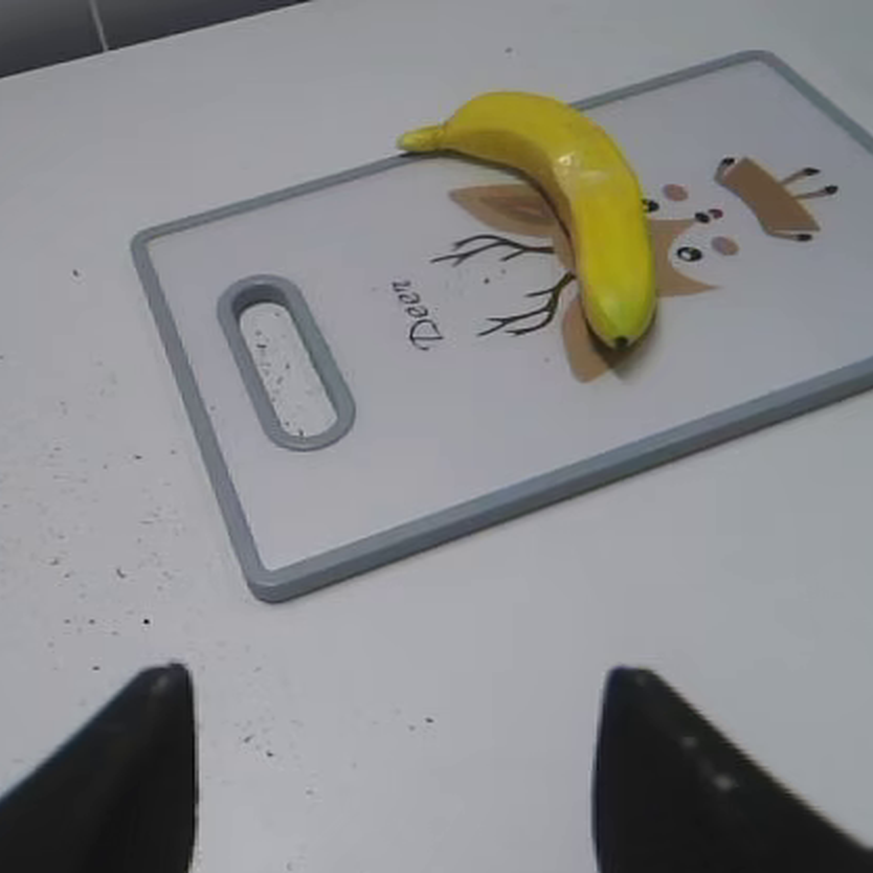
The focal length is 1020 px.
Relative to the gripper's current aim, how far over and up or down is the banana? Give it in m. Jog 0.081 m to the right and 0.036 m up.
How far are you from the board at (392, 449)? Measure from the fingertips. Give it in m. 0.296 m, roughly.
Suppose you drive the end effector forward by 0.8 m. Would you still come up short of the banana? Write 1 for yes and 0 for no. 0
